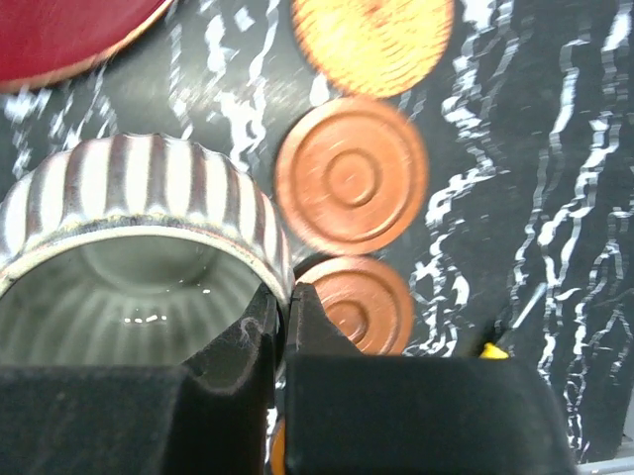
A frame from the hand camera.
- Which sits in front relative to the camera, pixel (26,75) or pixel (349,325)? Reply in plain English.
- pixel (26,75)
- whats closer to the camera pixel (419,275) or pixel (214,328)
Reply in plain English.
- Pixel (214,328) is nearer the lens.
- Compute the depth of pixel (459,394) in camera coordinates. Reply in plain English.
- The camera is 3.2 centimetres from pixel (459,394).
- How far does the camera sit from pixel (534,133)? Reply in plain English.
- It's about 33.7 centimetres away.
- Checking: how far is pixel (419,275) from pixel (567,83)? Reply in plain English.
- I get 18.7 centimetres.
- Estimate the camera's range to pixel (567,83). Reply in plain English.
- The depth is 33.4 centimetres.
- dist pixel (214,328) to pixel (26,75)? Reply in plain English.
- It comes to 18.3 centimetres.
